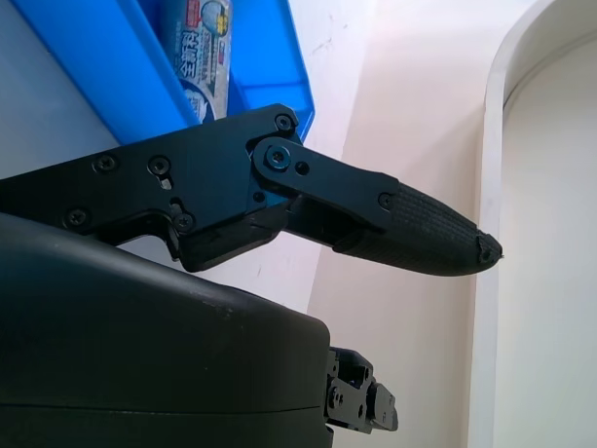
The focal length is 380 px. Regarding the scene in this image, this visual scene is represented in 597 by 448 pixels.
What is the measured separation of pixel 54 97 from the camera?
191 millimetres

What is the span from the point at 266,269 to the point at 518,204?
0.514 meters

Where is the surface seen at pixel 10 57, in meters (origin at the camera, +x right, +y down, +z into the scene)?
(-0.129, -0.074, 0.172)

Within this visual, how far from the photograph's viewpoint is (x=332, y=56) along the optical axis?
52.8 centimetres

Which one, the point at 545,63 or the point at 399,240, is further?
the point at 545,63

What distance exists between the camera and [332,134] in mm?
556

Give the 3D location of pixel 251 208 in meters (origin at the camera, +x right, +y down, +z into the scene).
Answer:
(-0.010, -0.003, 0.086)

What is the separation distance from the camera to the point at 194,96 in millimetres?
233

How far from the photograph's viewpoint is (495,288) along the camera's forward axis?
51.2 cm

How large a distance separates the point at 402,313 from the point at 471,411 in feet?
0.706

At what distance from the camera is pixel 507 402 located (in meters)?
0.585

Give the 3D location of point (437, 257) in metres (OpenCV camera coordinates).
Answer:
(0.035, 0.009, 0.097)

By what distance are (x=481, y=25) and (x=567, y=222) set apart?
457 mm

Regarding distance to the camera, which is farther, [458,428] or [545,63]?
[545,63]

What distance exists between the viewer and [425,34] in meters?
0.845

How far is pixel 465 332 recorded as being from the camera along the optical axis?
1.985ft

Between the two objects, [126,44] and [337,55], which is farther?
[337,55]

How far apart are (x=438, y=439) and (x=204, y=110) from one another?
580 millimetres

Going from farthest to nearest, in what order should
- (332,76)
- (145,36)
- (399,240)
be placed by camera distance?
(332,76), (145,36), (399,240)

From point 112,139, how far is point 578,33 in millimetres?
885

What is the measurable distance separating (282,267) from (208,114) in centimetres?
24.6

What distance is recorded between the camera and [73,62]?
0.187 m

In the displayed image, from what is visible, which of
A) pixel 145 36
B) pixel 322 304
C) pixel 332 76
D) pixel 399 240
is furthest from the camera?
pixel 322 304
